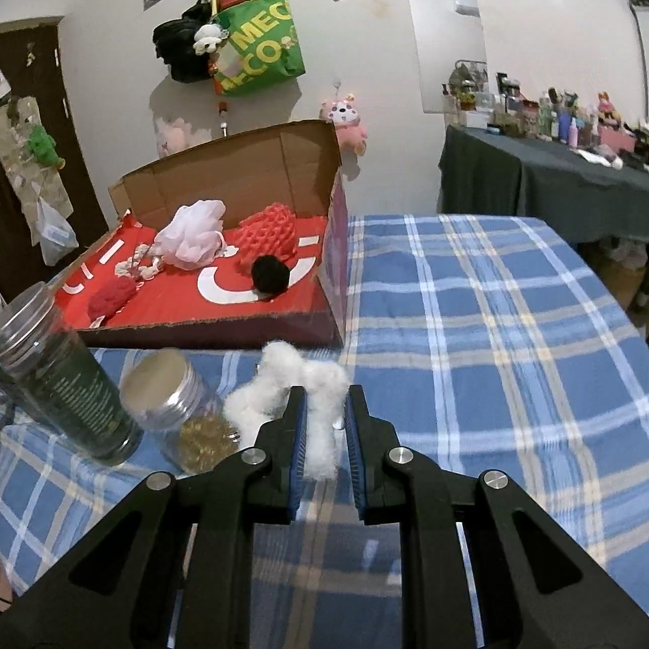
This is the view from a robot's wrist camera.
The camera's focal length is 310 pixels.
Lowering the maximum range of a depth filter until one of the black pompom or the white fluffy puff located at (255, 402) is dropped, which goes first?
The black pompom
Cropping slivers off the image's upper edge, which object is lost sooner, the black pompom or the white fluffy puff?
The black pompom
